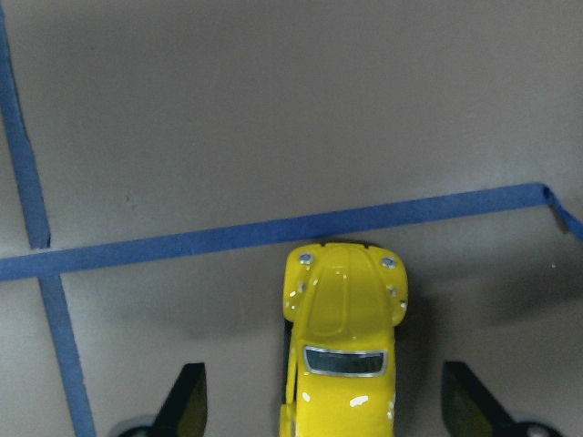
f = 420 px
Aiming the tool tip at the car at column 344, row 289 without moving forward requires 0.7 centimeters right and 3.1 centimeters up.
